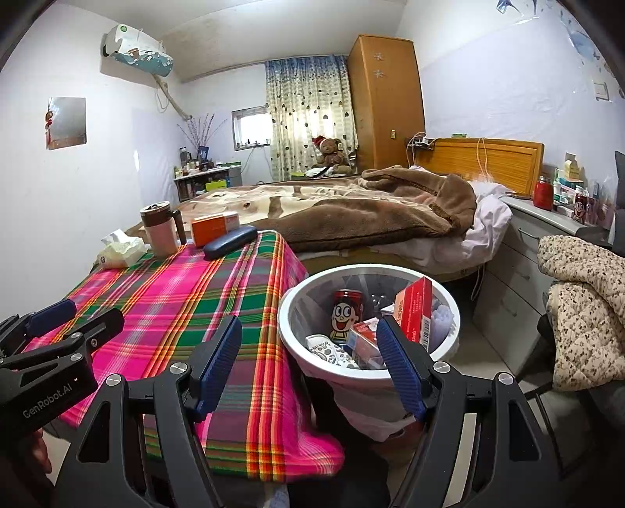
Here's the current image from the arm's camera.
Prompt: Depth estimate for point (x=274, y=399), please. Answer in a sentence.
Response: Point (x=274, y=399) lies at roughly 19.4 cm from the camera.

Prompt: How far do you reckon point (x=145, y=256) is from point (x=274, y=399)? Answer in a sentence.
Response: Between point (x=145, y=256) and point (x=274, y=399), the distance is 57.8 cm.

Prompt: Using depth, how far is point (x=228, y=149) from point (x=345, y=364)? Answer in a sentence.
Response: distance from point (x=228, y=149) to point (x=345, y=364) is roughly 299.5 cm

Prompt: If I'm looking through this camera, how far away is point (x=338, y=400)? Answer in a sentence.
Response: In camera coordinates, point (x=338, y=400) has a depth of 21.9 cm.

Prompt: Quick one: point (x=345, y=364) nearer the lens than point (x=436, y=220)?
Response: Yes.

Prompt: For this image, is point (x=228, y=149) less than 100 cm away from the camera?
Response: No.

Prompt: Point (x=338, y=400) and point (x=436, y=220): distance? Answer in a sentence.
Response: The vector from point (x=338, y=400) to point (x=436, y=220) has a length of 69.4 cm.

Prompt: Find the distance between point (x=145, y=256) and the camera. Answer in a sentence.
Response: Point (x=145, y=256) appears at a camera distance of 56.7 cm.

